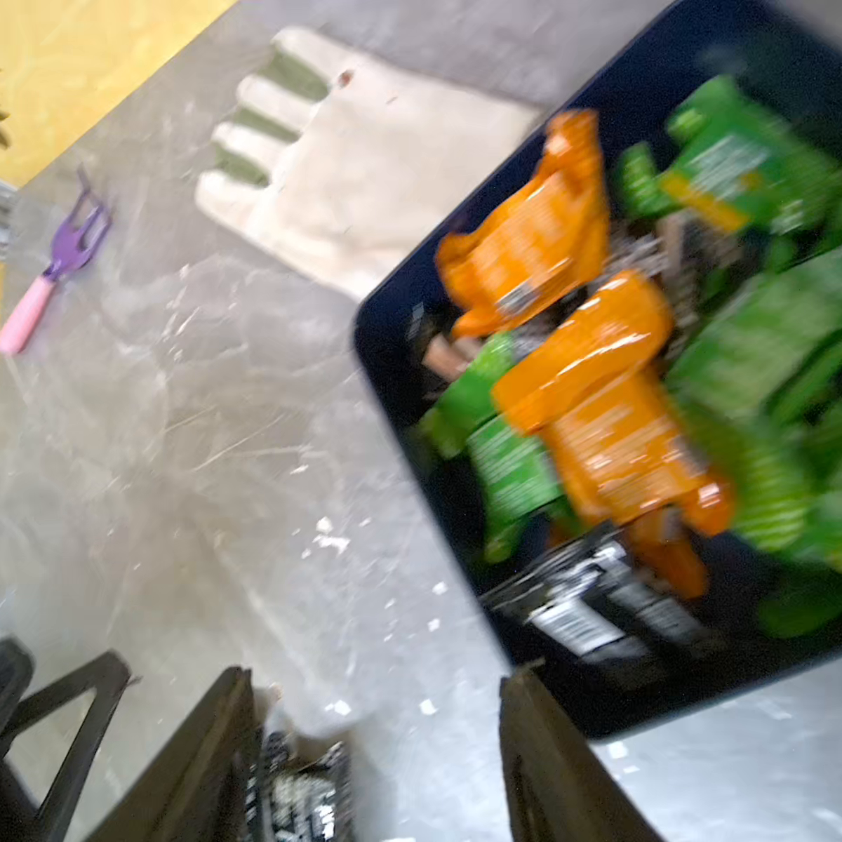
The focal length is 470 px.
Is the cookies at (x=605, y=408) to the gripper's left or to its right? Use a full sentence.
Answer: Compared with the jaws, the cookies at (x=605, y=408) are off to the right.
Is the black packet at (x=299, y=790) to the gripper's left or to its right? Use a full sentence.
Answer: Compared with the jaws, the black packet at (x=299, y=790) is off to the left.
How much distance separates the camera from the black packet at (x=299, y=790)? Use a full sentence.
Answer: Along the camera's viewing axis, the black packet at (x=299, y=790) is 25.4 centimetres out.
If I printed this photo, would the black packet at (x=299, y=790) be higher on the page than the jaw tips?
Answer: No.
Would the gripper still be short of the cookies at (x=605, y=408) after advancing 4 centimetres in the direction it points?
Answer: yes
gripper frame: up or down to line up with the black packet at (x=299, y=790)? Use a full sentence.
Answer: In the end effector's frame, pointing straight at the black packet at (x=299, y=790) requires the gripper to move down.
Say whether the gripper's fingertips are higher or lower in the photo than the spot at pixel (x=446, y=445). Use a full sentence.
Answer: The gripper's fingertips are lower in the photo.
